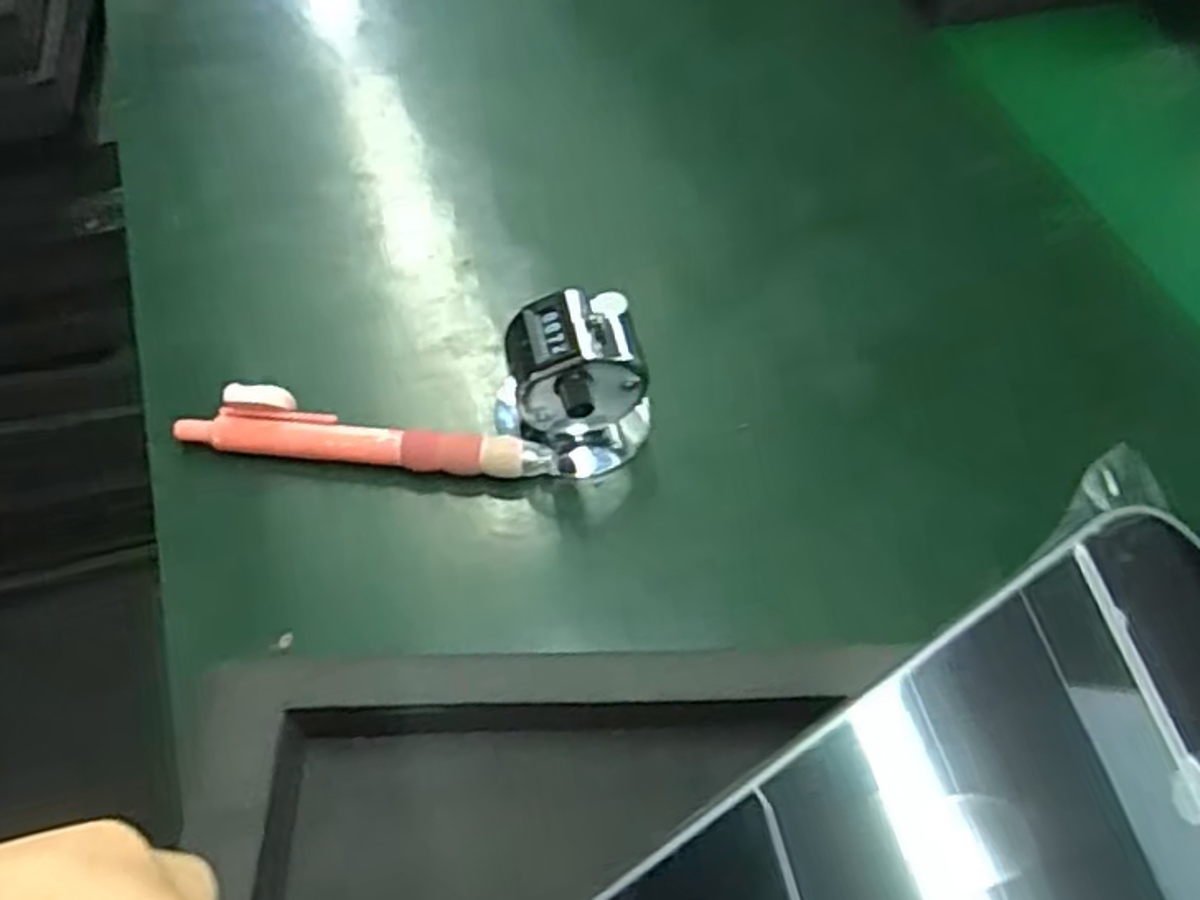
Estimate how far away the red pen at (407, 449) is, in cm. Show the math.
Edges: (176, 420), (555, 459)
True span parallel to the image plane ≈ 12.8 cm
Span in the image = √((555 − 176)² + (459 − 420)²) = 381 px
Focal length ≈ 960 px
Distance from the camera = focal length × true span / span in the image = 960 × 12.8 / 381 = 32.3 cm
